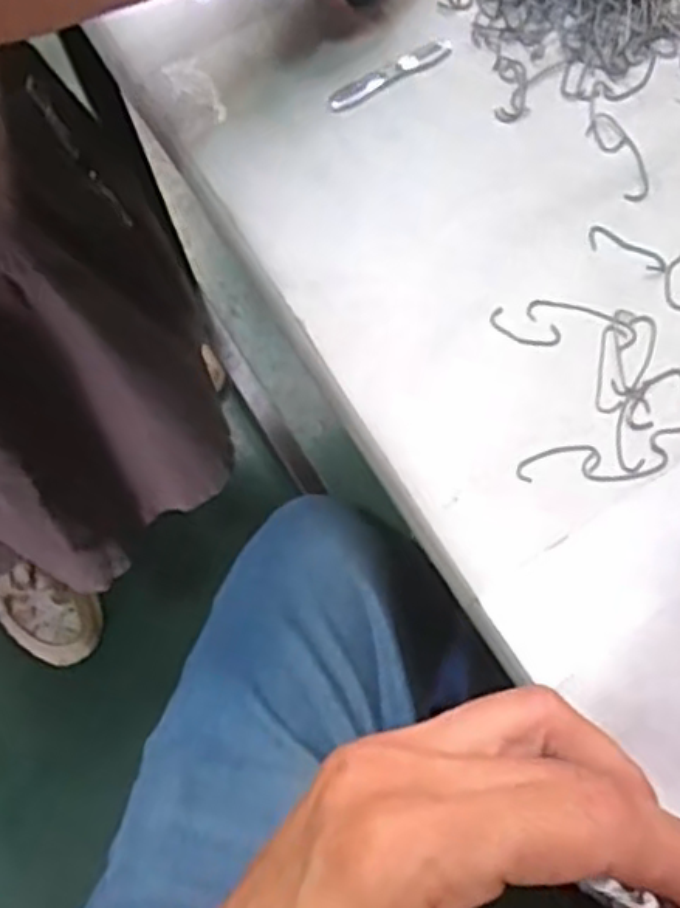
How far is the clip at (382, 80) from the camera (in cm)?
47.4
